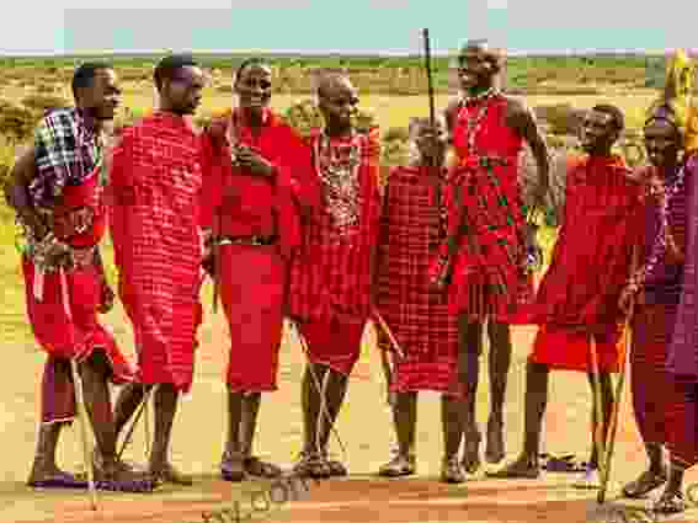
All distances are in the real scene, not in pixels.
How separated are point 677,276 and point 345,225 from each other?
6.34 feet

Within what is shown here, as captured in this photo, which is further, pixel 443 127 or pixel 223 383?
pixel 223 383

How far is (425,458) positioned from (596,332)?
2.25m

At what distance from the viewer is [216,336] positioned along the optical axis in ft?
78.7

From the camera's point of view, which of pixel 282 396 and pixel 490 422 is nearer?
pixel 490 422

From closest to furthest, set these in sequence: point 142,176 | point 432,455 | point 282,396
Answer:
point 142,176 < point 432,455 < point 282,396

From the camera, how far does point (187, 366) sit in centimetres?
1293

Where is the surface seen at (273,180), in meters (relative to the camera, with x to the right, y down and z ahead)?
(-0.38, -0.41, 13.36)

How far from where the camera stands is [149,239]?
42.1 feet

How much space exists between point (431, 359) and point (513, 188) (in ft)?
3.24

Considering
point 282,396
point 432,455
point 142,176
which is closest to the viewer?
point 142,176

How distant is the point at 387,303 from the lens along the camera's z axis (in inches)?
543

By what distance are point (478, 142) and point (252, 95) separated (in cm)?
121

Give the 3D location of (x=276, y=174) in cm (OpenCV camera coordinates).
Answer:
(-37, -44, 1332)

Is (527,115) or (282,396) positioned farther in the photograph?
(282,396)

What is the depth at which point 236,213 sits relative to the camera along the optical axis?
44.0ft

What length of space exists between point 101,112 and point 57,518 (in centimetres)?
213

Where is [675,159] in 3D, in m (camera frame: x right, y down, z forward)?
(1.57, -0.49, 12.63)

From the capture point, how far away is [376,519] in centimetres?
1202

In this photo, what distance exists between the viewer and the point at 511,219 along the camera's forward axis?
13621 mm

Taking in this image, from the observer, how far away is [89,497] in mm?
12547

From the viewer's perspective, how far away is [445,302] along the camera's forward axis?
13.6 m

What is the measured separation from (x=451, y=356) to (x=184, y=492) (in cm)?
164
